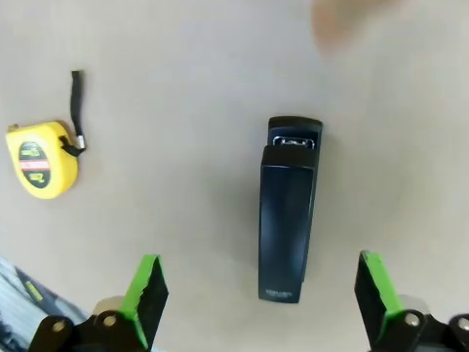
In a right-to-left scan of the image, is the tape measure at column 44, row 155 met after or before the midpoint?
after

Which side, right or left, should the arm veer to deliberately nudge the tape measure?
left

